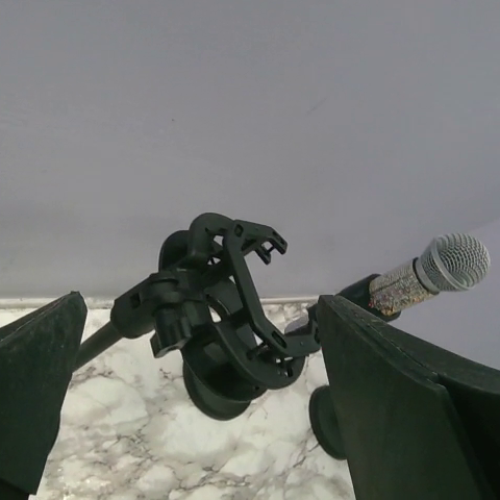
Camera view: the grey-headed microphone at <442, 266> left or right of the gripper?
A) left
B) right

B

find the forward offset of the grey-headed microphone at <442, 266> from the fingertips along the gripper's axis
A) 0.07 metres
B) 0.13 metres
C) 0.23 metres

B

